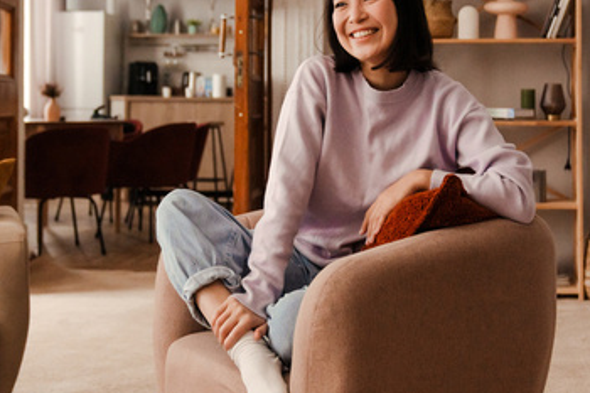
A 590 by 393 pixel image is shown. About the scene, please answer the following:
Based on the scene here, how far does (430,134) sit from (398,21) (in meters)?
0.22

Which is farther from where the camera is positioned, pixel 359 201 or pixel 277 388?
pixel 359 201

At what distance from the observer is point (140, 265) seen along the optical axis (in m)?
5.76

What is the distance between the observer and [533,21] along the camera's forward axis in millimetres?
5026

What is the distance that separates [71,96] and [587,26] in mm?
5866

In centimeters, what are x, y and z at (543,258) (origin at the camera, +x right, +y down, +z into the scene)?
(44, 11, 180)

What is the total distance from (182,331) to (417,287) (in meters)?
0.64

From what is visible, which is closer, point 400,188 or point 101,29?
point 400,188

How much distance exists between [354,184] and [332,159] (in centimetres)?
7

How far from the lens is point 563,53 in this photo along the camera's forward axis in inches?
196

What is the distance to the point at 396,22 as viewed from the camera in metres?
1.98

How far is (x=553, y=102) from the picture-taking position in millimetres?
4718

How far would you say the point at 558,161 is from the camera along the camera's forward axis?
16.5ft

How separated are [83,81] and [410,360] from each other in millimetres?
8347

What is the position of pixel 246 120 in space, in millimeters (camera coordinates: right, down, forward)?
(-216, -344, 4738)

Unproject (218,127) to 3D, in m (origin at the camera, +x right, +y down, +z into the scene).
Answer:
(-0.64, -0.58, 8.74)

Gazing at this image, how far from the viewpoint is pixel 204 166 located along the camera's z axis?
29.4 ft

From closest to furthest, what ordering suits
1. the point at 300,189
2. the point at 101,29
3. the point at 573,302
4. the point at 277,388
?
the point at 277,388
the point at 300,189
the point at 573,302
the point at 101,29

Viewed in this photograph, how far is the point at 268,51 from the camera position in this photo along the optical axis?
5.23 metres

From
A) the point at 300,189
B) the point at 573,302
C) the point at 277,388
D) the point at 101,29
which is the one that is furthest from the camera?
the point at 101,29

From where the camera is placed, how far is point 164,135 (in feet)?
22.6

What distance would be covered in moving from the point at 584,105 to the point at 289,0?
1546 millimetres
